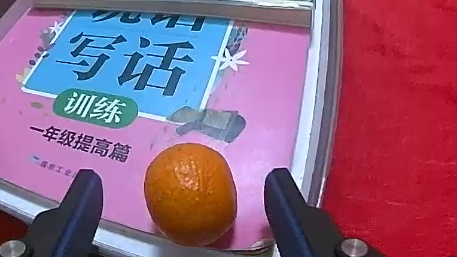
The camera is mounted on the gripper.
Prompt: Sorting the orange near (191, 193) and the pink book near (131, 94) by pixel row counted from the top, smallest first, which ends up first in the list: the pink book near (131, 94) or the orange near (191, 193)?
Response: the pink book

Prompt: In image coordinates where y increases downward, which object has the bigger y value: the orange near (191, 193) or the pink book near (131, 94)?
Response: the orange

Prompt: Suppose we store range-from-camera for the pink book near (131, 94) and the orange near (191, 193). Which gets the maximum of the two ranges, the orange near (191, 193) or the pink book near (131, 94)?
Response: the pink book

